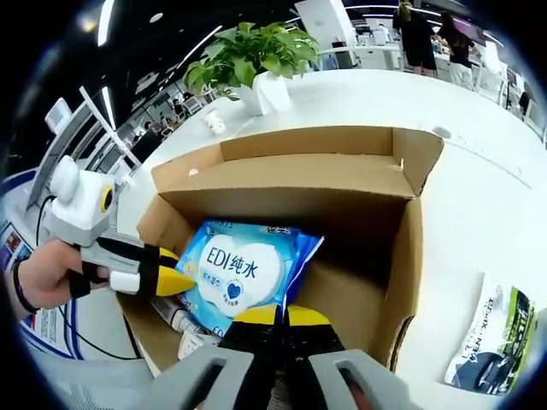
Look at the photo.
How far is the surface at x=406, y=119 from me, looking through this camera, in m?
0.255 m

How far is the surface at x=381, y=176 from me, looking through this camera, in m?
0.117 m

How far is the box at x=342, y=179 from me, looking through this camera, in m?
0.119 m

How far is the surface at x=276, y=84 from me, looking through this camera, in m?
0.409 m

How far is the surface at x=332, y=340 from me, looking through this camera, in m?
0.065 m

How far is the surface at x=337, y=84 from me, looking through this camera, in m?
0.477 m

